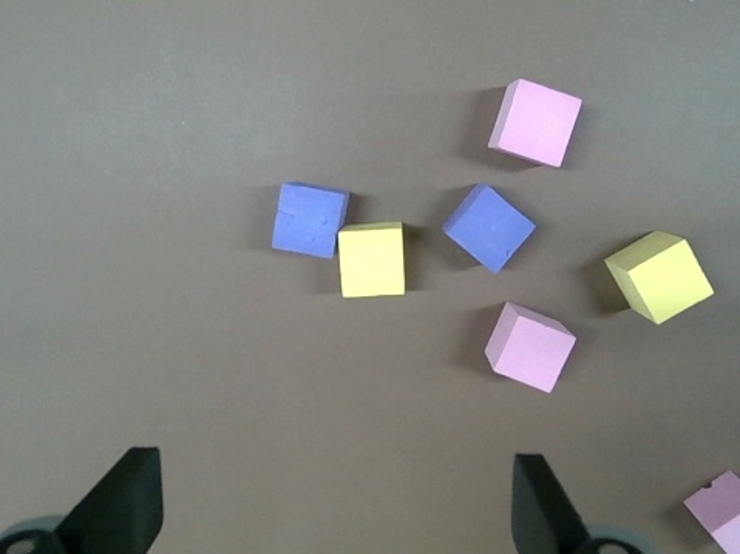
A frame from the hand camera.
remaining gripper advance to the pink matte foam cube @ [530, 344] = 397 mm
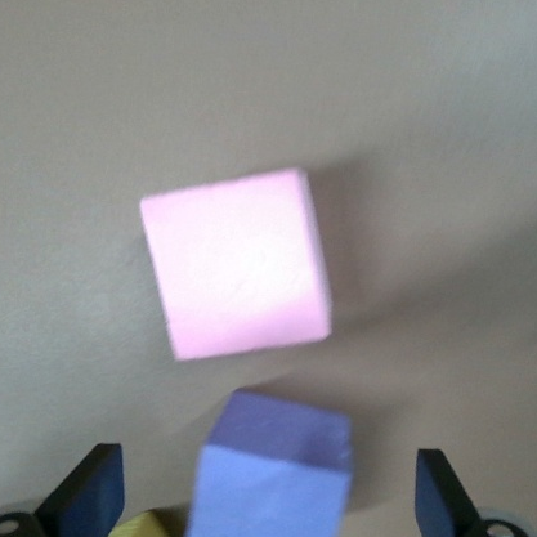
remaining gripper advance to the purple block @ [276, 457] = 34 mm
